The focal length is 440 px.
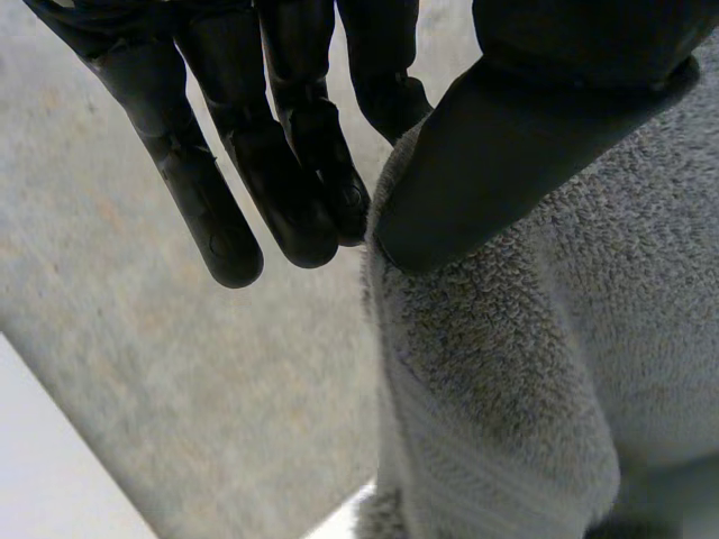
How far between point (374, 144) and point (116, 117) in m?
0.417

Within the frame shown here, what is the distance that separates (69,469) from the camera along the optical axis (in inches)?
23.56

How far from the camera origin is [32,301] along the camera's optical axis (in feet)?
2.153

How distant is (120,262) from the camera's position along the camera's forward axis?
679mm

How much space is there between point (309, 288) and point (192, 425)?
27.7 centimetres

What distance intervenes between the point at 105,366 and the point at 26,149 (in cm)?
35.4

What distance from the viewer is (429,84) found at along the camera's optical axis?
2.553 ft

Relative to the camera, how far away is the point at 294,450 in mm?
694

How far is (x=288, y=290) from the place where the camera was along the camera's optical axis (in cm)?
71.3

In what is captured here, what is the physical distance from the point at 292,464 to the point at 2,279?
0.519m

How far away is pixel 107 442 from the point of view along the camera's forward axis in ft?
2.154

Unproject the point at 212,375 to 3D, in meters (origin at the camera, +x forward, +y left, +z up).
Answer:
(0.685, 0.230, -0.160)

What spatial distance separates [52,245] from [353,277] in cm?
46.5

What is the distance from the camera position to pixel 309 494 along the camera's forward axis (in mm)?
691

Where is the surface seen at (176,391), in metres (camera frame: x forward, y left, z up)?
(0.676, 0.283, -0.182)

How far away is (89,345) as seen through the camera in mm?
663

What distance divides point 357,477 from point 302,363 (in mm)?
204

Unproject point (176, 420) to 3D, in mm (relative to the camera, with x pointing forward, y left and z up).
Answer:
(672, 281, -226)
